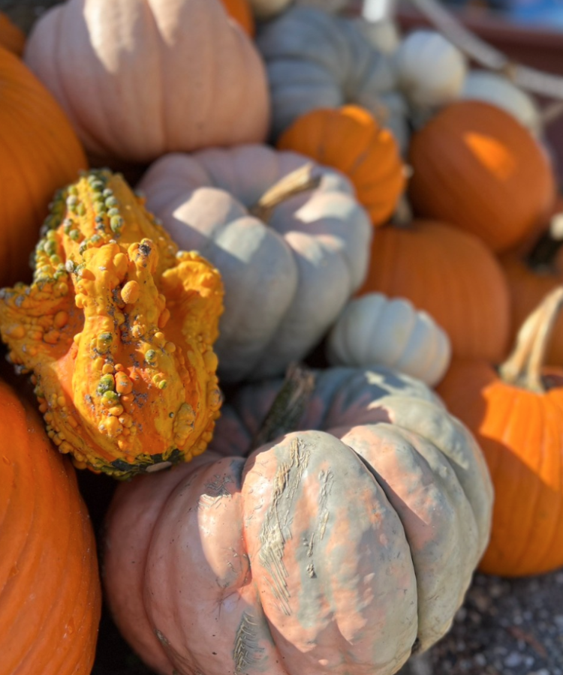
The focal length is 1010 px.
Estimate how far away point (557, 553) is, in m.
0.94
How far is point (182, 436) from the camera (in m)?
0.71
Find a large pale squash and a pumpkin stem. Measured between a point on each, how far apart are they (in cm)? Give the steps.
Large pale squash: pixel (265, 247), depth ≈ 85.8 cm
Pumpkin stem: pixel (286, 405), depth ≈ 82.9 cm
Difference across the image ≈ 13.4 cm
Depth difference = 85.8 - 82.9 = 2.9 cm
Straight-line distance = √(difference across the image² + depth difference²) = √(13.4² + 2.9²) = 13.7 cm
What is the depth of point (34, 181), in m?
0.81
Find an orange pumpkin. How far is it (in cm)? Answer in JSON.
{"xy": [480, 174], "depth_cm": 122.2}
